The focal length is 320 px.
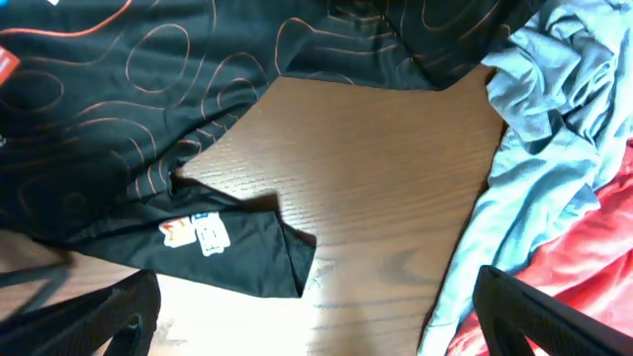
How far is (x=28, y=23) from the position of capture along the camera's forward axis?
0.766ft

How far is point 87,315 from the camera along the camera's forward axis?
0.227 ft

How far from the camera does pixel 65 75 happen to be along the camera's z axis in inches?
9.63

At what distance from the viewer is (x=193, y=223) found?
0.282 m

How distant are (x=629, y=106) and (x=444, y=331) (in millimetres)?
252

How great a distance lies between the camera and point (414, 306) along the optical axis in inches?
12.80

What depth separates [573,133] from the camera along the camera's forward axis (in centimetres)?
26.4

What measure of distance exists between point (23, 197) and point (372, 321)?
0.332 metres

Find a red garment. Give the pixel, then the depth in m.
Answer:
(593, 267), 0.302 m

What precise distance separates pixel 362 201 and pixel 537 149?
153 mm

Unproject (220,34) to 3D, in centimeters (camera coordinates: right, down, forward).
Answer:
(-7.3, -11.1, 24.8)

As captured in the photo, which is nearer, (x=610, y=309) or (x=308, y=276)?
(x=308, y=276)

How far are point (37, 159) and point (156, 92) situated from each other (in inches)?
4.42

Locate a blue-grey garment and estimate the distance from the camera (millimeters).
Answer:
[535, 138], 264 millimeters

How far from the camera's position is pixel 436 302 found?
1.070 ft

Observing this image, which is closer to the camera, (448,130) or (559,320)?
(559,320)

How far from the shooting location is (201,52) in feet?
0.821

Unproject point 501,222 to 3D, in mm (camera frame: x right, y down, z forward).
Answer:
(180, 44, 305)
